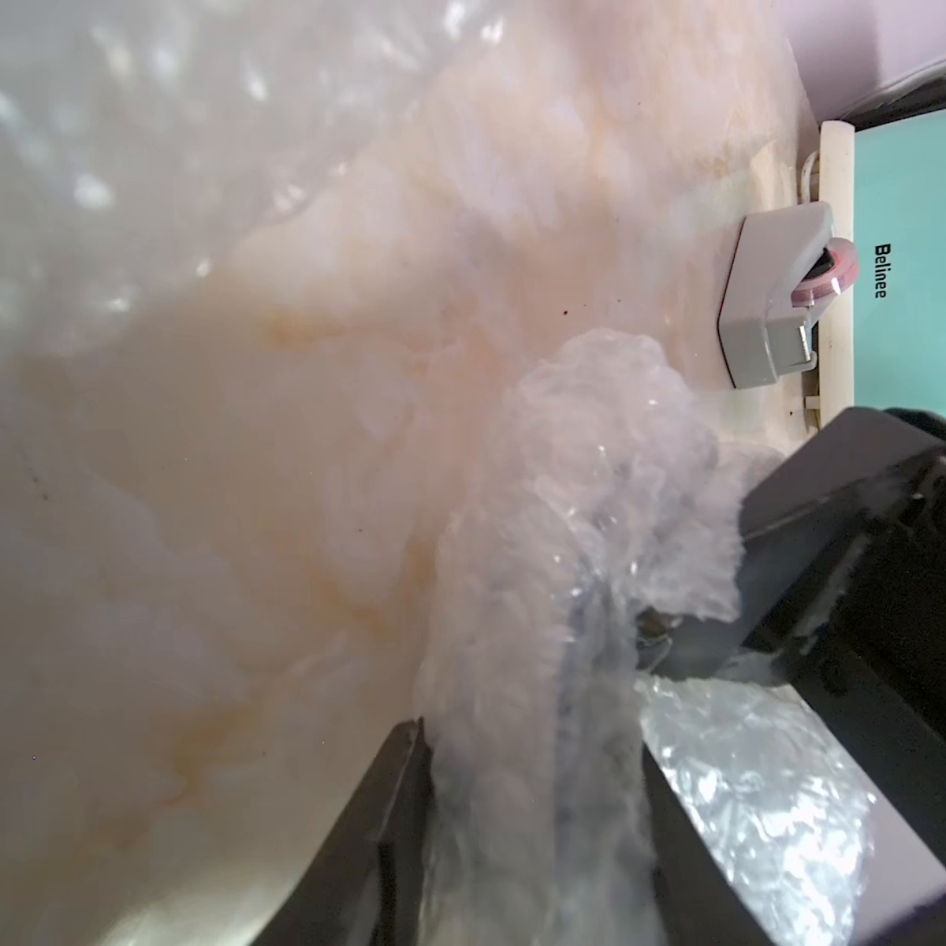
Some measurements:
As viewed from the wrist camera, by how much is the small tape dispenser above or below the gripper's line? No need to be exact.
27mm up
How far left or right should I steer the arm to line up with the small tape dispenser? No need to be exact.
150mm to the right
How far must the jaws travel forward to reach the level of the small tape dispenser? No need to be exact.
243mm
